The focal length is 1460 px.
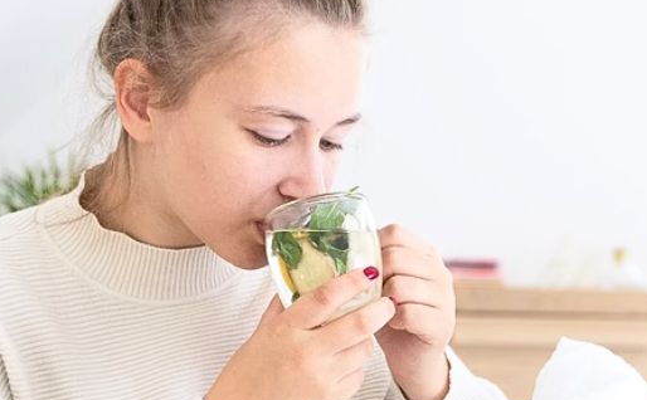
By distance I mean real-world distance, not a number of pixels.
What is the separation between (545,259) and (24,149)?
1622 mm

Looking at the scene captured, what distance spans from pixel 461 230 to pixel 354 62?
3174mm

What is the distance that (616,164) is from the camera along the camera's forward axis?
449 cm

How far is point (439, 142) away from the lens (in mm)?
4477

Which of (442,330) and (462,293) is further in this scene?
(462,293)

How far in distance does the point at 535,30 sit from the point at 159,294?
3.19m

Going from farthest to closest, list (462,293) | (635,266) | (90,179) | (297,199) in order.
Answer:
(635,266) > (462,293) > (90,179) > (297,199)

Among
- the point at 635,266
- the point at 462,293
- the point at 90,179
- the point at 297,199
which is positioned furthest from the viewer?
the point at 635,266

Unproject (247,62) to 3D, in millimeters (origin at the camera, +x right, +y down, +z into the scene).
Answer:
(-68, -124, 1306)

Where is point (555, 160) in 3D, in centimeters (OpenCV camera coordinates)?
(71, -12, 450)

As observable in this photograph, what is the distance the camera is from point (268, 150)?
4.23 ft

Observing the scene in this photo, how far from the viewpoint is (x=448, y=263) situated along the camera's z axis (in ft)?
13.7

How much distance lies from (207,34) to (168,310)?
0.98 ft

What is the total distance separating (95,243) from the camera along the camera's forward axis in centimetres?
147

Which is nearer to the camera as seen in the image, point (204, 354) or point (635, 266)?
point (204, 354)

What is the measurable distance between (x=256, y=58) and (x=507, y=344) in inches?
101

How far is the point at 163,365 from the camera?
146 cm

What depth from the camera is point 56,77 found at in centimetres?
433

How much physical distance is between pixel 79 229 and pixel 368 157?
9.79 ft

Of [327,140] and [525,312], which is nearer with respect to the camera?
[327,140]

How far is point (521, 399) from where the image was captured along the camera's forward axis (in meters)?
3.78

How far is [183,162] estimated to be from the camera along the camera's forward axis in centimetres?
136

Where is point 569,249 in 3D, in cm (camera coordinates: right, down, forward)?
(72, 15, 430)
